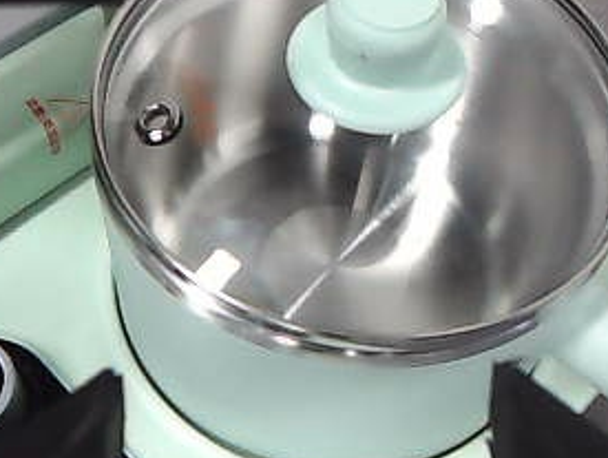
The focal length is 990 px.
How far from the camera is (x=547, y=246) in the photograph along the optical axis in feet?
0.97

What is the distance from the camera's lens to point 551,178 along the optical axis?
0.988ft

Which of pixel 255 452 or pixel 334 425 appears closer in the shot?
pixel 334 425

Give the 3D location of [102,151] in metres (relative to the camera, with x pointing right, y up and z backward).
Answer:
(-0.054, 0.021, -0.268)

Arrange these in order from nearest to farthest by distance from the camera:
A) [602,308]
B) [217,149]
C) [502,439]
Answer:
[502,439]
[602,308]
[217,149]

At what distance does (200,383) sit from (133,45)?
0.10 metres

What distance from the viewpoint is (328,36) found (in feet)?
0.84

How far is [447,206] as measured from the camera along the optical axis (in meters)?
0.34

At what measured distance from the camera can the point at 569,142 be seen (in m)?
0.30

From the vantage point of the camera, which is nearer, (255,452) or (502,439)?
(502,439)

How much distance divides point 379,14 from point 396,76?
18mm

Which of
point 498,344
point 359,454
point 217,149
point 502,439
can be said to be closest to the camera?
point 502,439

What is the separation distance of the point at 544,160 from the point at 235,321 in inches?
4.52

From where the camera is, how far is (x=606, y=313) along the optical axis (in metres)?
0.28

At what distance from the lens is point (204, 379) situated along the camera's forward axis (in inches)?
11.38

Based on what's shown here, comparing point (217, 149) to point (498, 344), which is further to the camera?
point (217, 149)

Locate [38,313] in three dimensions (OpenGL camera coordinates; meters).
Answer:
(-0.090, -0.028, -0.340)

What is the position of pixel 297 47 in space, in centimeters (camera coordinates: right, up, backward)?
(-0.2, 5.0, -26.9)

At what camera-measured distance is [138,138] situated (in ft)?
0.96

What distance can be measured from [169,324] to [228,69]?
9.7cm

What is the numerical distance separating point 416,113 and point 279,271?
114mm

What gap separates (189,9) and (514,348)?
14.5 cm

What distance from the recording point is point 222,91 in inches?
13.09
